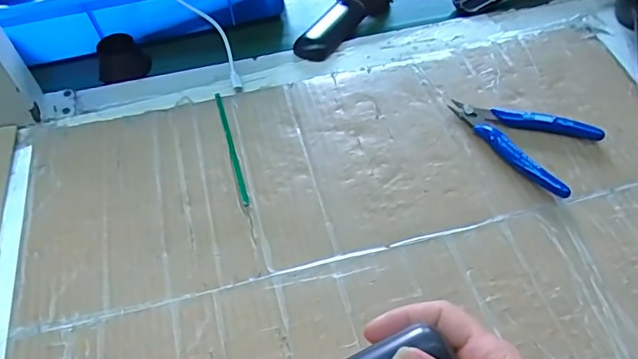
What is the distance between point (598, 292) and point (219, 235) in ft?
0.91

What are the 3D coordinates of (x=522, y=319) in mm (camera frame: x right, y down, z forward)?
(139, 96, 353)

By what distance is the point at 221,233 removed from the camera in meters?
0.40

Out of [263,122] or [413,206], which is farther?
[263,122]

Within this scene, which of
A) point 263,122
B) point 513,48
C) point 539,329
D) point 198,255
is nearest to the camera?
point 539,329

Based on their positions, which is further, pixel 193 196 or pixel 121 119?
pixel 121 119

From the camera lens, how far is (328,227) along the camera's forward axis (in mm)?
401

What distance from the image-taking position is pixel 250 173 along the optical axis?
1.420 ft

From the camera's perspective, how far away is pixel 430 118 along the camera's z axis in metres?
0.46

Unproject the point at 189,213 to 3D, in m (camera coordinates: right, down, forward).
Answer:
(-0.105, 0.028, 0.413)

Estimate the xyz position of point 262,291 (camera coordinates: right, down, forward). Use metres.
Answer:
(-0.041, 0.081, 0.372)

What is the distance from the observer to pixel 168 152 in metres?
0.45

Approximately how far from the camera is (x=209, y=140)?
45.5cm

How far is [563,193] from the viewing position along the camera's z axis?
0.40m

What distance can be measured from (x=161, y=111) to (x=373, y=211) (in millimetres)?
224

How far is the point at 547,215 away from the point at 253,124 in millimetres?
257

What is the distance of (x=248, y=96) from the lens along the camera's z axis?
48.8cm

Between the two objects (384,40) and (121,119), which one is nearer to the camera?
(121,119)

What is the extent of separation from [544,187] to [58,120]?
1.427ft

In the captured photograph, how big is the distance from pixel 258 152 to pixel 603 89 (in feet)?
1.04

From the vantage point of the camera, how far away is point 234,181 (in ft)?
1.41

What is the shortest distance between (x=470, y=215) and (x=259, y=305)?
0.18 m

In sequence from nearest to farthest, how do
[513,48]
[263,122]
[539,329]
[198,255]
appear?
[539,329], [198,255], [263,122], [513,48]
